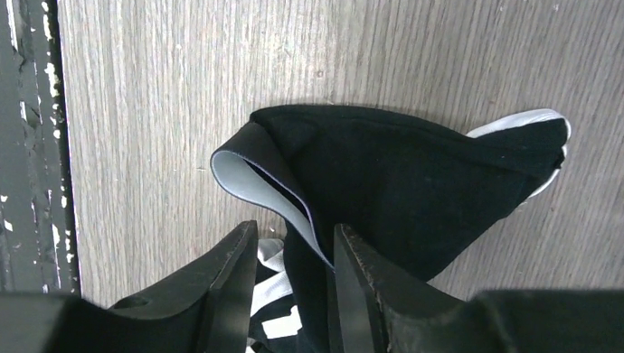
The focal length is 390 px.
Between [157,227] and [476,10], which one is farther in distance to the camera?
[157,227]

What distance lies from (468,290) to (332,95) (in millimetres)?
111

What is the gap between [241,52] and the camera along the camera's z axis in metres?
0.165

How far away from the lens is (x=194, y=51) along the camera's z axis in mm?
167

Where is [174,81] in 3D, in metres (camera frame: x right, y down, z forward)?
(-0.061, -0.042, 0.173)

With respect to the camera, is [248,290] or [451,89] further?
[451,89]

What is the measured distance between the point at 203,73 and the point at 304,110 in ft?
0.155

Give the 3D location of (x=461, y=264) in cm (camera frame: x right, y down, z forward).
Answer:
(6.9, 4.1, 18.0)

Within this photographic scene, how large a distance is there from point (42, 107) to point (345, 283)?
17.0 cm

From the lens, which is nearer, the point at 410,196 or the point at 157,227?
the point at 410,196

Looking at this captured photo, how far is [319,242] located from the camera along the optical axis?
0.162 metres

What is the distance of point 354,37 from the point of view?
6.20 inches

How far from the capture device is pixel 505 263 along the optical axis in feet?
0.582

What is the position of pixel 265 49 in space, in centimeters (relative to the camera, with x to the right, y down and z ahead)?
(-1.9, -5.3, 16.3)

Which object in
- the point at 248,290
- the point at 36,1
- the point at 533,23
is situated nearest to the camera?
the point at 248,290

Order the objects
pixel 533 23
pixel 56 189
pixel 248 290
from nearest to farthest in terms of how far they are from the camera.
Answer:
pixel 248 290
pixel 533 23
pixel 56 189

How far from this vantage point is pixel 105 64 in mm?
174

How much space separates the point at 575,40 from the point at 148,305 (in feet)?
0.548

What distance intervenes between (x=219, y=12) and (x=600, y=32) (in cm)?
14.5

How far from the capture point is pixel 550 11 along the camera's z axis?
0.146 metres

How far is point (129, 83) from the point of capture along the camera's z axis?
175 millimetres

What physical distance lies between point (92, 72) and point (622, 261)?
24.9cm

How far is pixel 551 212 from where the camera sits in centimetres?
16.8
